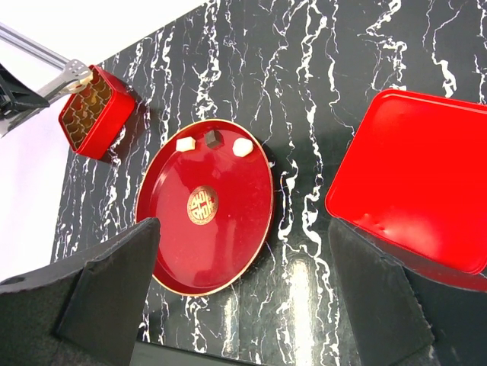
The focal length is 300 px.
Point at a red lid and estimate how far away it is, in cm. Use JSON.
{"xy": [409, 183], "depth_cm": 36.2}
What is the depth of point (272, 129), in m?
0.490
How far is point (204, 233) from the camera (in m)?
0.511
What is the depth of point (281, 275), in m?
0.426
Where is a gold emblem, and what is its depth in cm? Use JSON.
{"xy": [203, 198], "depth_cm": 52.9}
